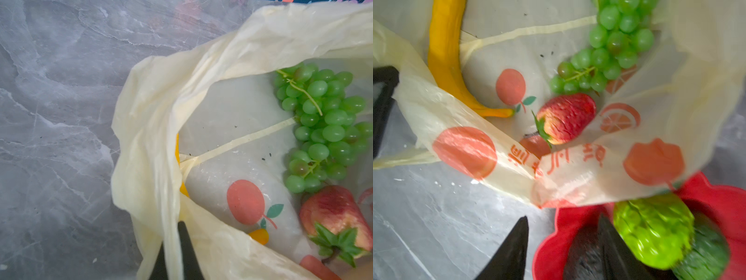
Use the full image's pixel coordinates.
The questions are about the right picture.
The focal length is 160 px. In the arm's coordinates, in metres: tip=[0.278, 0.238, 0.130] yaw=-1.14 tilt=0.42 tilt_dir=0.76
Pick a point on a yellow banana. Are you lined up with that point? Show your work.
Yellow banana: pixel (444, 61)
Spot straight below the gripper: (568, 187)
Offset right in the picture ~ -0.154 m
Offset up in the picture ~ 0.128 m
Picture right, in the arm's axes = (cos(yaw), sin(yaw)) = (cos(-1.14), sin(-1.14)) = (0.418, -0.909)
Picture up, in the arm's axes = (-sin(yaw), cos(yaw)) = (0.909, 0.418)
Move = offset right * picture right + offset up * picture up = -0.154 * (0.418, -0.909) + 0.128 * (0.909, 0.418) = (0.052, 0.193) m
New position = tip + move = (0.278, 0.238) + (0.052, 0.193) = (0.330, 0.431) m
Length of the move = sqrt(0.052**2 + 0.193**2) = 0.200 m
Lined up (within 0.02 m)? 0.200 >= 0.02, so no
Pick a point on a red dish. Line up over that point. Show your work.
Red dish: pixel (739, 218)
Spot straight below the gripper: (568, 187)
Offset right in the picture ~ 0.177 m
Offset up in the picture ~ -0.035 m
Picture right, in the arm's axes = (cos(yaw), sin(yaw)) = (cos(-1.14), sin(-1.14)) = (0.418, -0.909)
Picture up, in the arm's axes = (-sin(yaw), cos(yaw)) = (0.909, 0.418)
Move = offset right * picture right + offset up * picture up = 0.177 * (0.418, -0.909) + (-0.035) * (0.909, 0.418) = (0.042, -0.176) m
New position = tip + move = (0.278, 0.238) + (0.042, -0.176) = (0.320, 0.062) m
Length of the move = sqrt(0.042**2 + (-0.176)**2) = 0.181 m
Lined up already (within 0.02 m)? 0.181 >= 0.02, so no
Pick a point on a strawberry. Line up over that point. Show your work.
Strawberry: pixel (566, 117)
Spot straight below the gripper: (568, 187)
Offset right in the picture ~ -0.004 m
Offset up in the picture ~ 0.063 m
Picture right, in the arm's axes = (cos(yaw), sin(yaw)) = (cos(-1.14), sin(-1.14)) = (0.418, -0.909)
Picture up, in the arm's axes = (-sin(yaw), cos(yaw)) = (0.909, 0.418)
Move = offset right * picture right + offset up * picture up = -0.004 * (0.418, -0.909) + 0.063 * (0.909, 0.418) = (0.056, 0.030) m
New position = tip + move = (0.278, 0.238) + (0.056, 0.030) = (0.334, 0.268) m
Length of the move = sqrt(0.056**2 + 0.030**2) = 0.064 m
Lined up already (within 0.02 m)? 0.064 >= 0.02, so no
